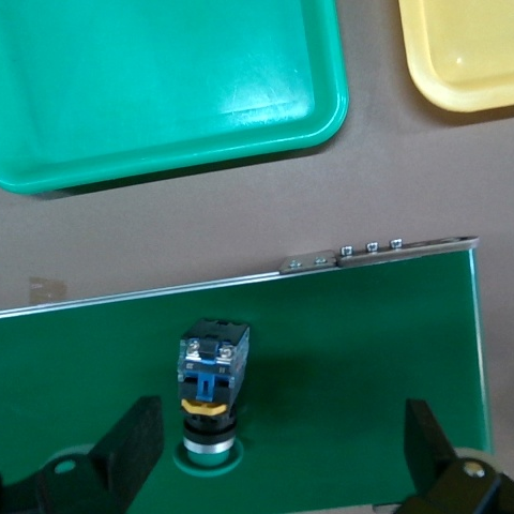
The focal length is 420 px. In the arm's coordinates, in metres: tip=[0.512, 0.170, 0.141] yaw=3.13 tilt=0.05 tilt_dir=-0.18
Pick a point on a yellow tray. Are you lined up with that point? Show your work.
Yellow tray: pixel (479, 54)
Where the gripper would land: (301, 346)
Offset right in the picture: about 0.118 m
Offset up in the picture: about 0.183 m
Picture right, in the arm's axes = (cos(yaw), sin(yaw)) = (cos(3.13), sin(3.13)) = (-1.000, 0.012)
Picture up, in the arm's axes = (-sin(yaw), cos(yaw)) = (-0.012, -1.000)
Move = offset right * picture right + offset up * picture up = 0.118 * (-1.000, 0.012) + 0.183 * (-0.012, -1.000) = (-0.120, -0.182) m
Target = tip + move = (0.512, 0.170) + (-0.120, -0.182) = (0.392, -0.012) m
Distance to move = sqrt((-0.120)^2 + (-0.182)^2) = 0.218 m
Lined up (within 0.02 m)? 0.218 >= 0.02, so no
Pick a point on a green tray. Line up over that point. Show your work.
Green tray: pixel (93, 90)
Where the gripper would land: (301, 346)
Offset right in the picture: about -0.150 m
Offset up in the picture: about 0.166 m
Picture right, in the arm's axes = (cos(yaw), sin(yaw)) = (cos(3.13), sin(3.13)) = (-1.000, 0.012)
Picture up, in the arm's axes = (-sin(yaw), cos(yaw)) = (-0.012, -1.000)
Move = offset right * picture right + offset up * picture up = -0.150 * (-1.000, 0.012) + 0.166 * (-0.012, -1.000) = (0.148, -0.168) m
Target = tip + move = (0.512, 0.170) + (0.148, -0.168) = (0.660, 0.002) m
Distance to move = sqrt(0.148^2 + (-0.168)^2) = 0.224 m
Already lined up (within 0.02 m)? 0.224 >= 0.02, so no
